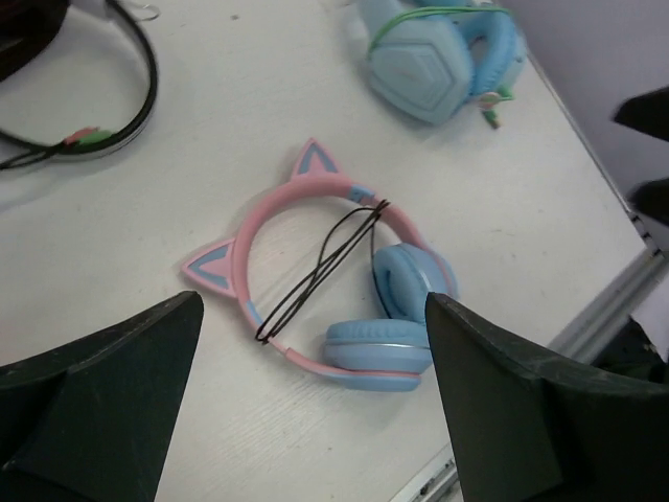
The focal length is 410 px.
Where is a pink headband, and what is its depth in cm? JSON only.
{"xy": [220, 267], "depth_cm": 34.7}
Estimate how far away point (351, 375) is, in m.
0.315
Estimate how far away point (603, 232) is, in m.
0.537
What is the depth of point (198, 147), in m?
0.365
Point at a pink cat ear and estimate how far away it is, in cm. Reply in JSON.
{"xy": [315, 161], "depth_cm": 38.7}
